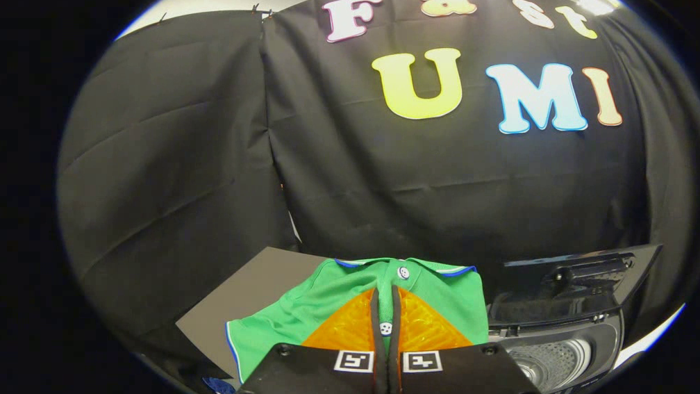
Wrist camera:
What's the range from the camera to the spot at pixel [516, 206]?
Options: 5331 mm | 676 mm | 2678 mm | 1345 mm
676 mm
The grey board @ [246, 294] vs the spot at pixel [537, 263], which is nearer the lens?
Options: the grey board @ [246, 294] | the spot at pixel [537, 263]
the spot at pixel [537, 263]
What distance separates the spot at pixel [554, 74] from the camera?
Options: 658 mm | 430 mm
430 mm
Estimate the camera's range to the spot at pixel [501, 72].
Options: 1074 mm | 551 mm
551 mm
